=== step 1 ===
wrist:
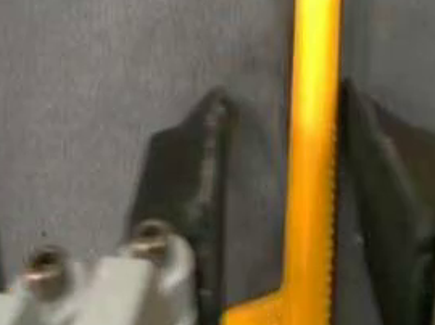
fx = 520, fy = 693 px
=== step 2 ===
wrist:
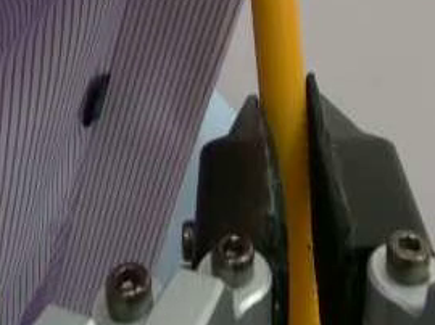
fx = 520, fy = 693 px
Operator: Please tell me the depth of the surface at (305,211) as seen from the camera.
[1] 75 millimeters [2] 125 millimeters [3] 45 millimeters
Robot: 2
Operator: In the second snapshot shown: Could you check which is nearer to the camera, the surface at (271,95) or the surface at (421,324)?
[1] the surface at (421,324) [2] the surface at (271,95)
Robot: 1
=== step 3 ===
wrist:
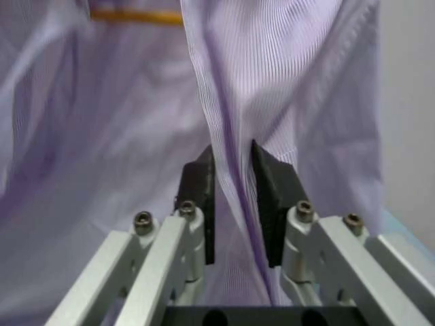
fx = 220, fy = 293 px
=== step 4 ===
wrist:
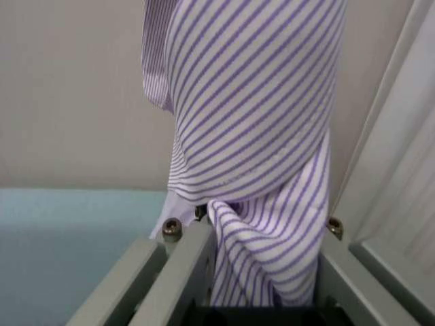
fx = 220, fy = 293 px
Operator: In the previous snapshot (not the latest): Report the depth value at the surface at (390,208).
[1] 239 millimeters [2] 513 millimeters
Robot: 2
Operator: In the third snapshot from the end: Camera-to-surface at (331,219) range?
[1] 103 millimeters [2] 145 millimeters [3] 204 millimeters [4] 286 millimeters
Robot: 1
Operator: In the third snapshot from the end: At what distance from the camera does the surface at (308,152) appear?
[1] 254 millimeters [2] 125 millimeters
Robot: 2
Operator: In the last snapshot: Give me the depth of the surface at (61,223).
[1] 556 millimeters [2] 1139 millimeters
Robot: 1
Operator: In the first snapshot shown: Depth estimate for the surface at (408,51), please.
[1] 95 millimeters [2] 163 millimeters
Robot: 2
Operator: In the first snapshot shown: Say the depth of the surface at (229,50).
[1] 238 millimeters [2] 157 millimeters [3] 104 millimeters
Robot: 2
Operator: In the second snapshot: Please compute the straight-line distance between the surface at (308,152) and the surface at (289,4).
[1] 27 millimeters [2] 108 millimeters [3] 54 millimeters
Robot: 1
